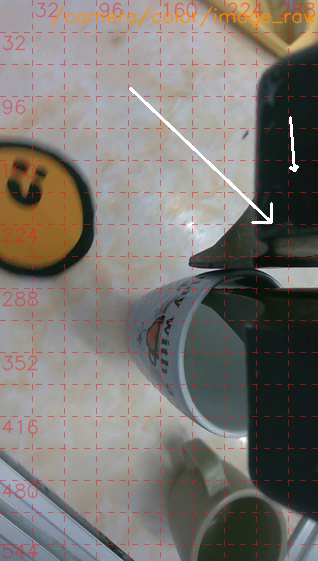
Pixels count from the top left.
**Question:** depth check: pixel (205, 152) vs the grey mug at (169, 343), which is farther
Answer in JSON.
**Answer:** {"value": "pixel (205, 152)"}

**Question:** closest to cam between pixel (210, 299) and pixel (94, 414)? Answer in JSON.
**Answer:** {"value": "pixel (210, 299)"}

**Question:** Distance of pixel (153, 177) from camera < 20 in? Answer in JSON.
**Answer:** {"value": true}

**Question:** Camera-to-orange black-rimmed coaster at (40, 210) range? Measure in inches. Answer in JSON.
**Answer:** {"value_in": 7.2}

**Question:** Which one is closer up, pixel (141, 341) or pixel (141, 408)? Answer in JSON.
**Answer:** {"value": "pixel (141, 341)"}

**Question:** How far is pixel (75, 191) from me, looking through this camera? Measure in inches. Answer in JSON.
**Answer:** {"value_in": 7.6}

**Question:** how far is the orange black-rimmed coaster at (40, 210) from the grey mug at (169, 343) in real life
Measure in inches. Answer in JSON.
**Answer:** {"value_in": 5.0}

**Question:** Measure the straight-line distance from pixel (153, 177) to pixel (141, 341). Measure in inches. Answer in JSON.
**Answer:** {"value_in": 5.0}

